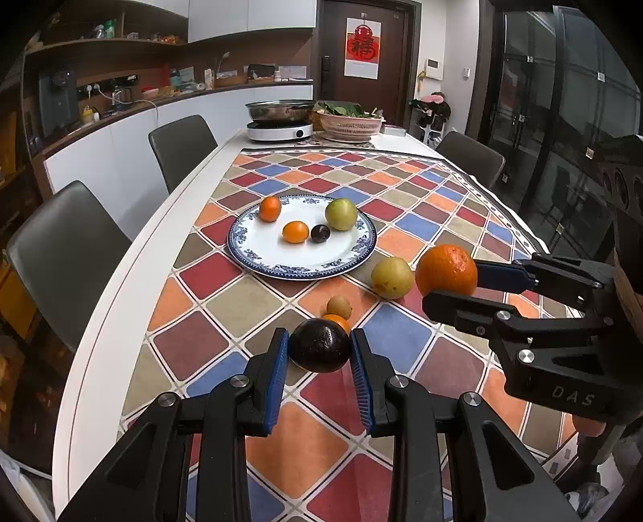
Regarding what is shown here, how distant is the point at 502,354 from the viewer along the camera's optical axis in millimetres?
77

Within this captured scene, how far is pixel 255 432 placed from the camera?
0.07m

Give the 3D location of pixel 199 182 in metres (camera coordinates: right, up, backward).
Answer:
(-0.296, 0.225, -0.534)

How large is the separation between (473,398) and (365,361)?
45 mm

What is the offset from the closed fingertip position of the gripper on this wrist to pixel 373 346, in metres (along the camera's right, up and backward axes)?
(0.055, -0.039, -0.109)

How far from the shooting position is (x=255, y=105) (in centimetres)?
71.7

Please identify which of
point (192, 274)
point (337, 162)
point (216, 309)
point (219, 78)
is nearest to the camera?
point (216, 309)

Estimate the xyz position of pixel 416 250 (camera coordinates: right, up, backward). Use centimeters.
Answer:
(14.9, 3.5, -35.7)

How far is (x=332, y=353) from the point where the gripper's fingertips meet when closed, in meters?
0.03

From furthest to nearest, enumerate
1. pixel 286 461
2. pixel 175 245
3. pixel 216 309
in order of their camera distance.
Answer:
pixel 175 245
pixel 216 309
pixel 286 461

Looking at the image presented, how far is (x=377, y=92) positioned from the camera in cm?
191.1

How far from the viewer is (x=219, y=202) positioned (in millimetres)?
450

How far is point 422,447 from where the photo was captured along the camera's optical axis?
0.05m

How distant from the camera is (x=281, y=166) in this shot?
1.959 ft

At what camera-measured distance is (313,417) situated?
185 millimetres

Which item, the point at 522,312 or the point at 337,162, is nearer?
the point at 522,312

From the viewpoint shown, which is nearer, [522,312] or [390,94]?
[522,312]

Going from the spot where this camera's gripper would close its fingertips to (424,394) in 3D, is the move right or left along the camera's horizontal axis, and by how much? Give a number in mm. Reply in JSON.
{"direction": "right", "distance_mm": 35}

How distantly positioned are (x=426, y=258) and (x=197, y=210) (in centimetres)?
43.2

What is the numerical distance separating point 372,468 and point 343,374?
0.308ft

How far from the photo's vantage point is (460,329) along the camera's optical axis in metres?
0.11

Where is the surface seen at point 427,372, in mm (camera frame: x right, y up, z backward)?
(108, -98, -216)

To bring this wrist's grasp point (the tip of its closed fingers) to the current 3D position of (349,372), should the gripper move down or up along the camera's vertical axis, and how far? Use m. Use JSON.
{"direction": "down", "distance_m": 0.058}

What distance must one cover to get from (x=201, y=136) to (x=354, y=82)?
71.14 inches

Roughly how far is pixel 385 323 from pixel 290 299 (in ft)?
0.36

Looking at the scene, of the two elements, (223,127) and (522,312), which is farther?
(223,127)

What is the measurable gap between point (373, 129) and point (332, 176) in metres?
0.38
